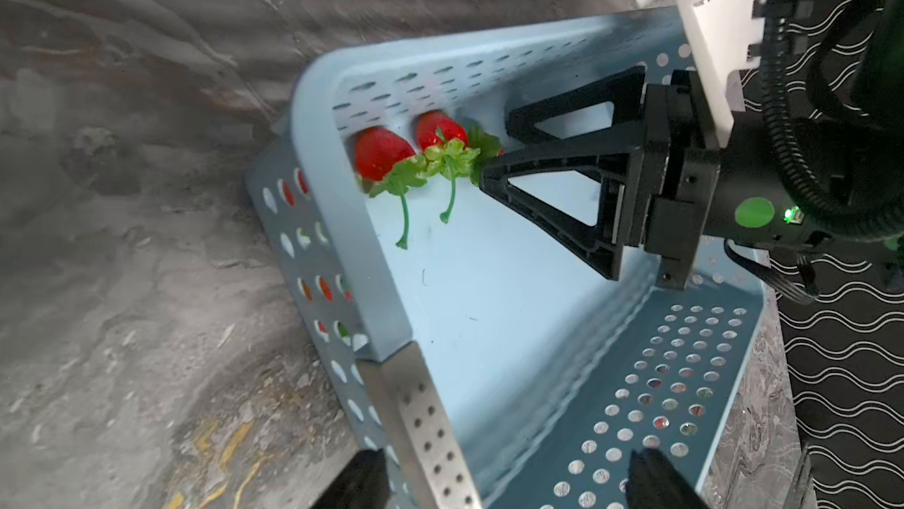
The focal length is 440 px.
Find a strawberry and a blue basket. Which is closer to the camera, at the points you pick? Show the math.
Strawberry: at (389, 163), depth ≈ 18.0 cm
Blue basket: at (580, 367), depth ≈ 29.2 cm
Depths: 18.0 < 29.2
Closer: strawberry
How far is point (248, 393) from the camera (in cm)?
15.1
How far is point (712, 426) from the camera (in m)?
0.23
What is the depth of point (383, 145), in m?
0.18
